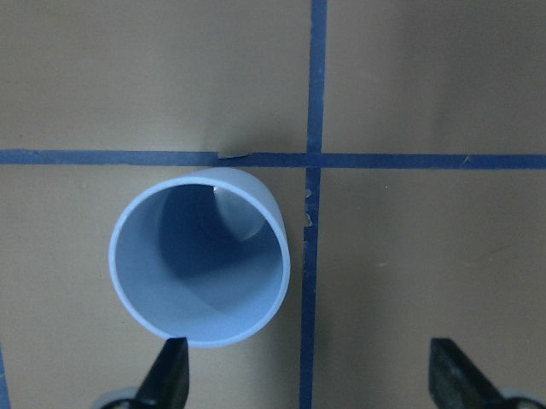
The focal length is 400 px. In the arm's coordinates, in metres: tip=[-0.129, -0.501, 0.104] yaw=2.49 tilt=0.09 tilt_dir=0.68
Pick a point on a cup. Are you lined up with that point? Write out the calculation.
Cup: pixel (200, 257)
Going straight down, the gripper lands at: (297, 253)
Offset right in the picture ~ -0.063 m
Offset up in the picture ~ 0.007 m
Picture right, in the arm's axes = (cos(yaw), sin(yaw)) = (cos(2.49), sin(2.49)) = (-0.795, 0.606)
Picture up, in the arm's axes = (-sin(yaw), cos(yaw)) = (-0.606, -0.795)
Move = offset right * picture right + offset up * picture up = -0.063 * (-0.795, 0.606) + 0.007 * (-0.606, -0.795) = (0.046, -0.044) m
Target = tip + move = (-0.129, -0.501) + (0.046, -0.044) = (-0.083, -0.545) m
Length of the move = sqrt(0.046**2 + (-0.044)**2) = 0.064 m
Lined up (within 0.02 m)? 0.064 >= 0.02, so no
